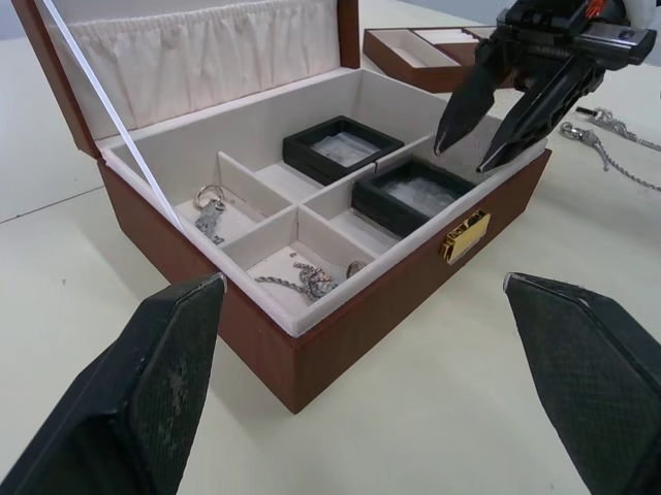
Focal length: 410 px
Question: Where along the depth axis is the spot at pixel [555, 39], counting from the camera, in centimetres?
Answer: 20.8 centimetres

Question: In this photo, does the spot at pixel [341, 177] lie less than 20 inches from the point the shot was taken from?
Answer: Yes

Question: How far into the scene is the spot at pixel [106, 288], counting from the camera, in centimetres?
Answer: 22.0 centimetres

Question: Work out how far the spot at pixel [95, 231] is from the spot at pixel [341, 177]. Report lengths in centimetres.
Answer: 16.4 centimetres

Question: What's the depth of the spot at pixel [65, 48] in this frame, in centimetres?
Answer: 21.7 centimetres

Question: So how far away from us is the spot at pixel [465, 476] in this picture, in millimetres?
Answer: 157 millimetres

